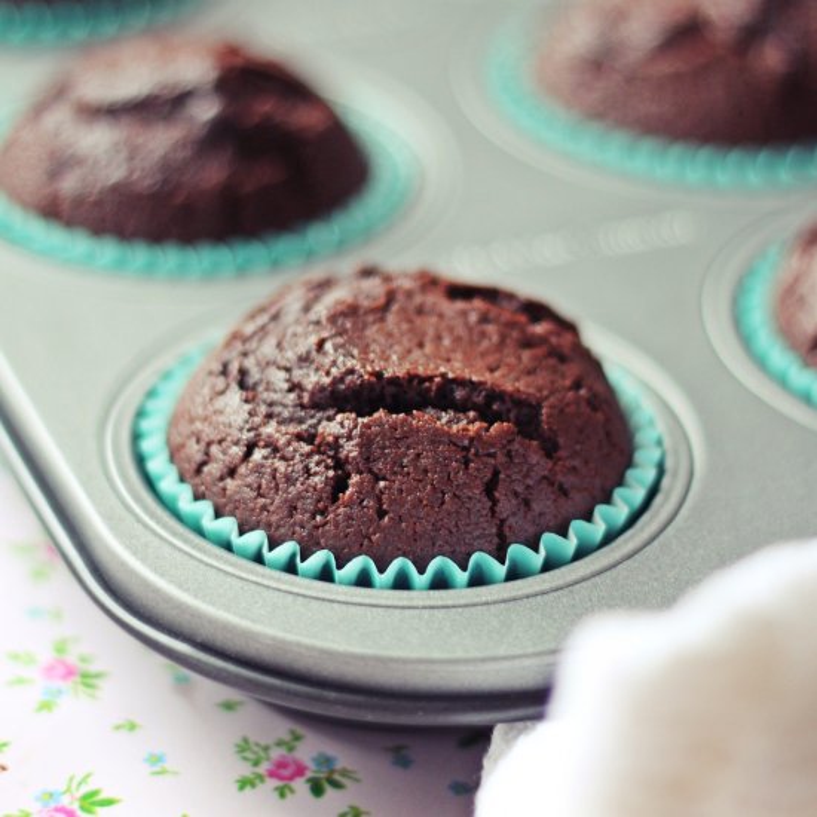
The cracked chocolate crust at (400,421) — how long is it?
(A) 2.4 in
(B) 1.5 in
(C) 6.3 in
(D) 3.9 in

A

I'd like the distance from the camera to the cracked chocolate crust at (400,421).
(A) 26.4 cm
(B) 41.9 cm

A

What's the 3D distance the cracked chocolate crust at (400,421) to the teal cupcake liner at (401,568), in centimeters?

2.0 cm

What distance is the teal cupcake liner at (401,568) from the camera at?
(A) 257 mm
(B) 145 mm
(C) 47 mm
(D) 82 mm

A

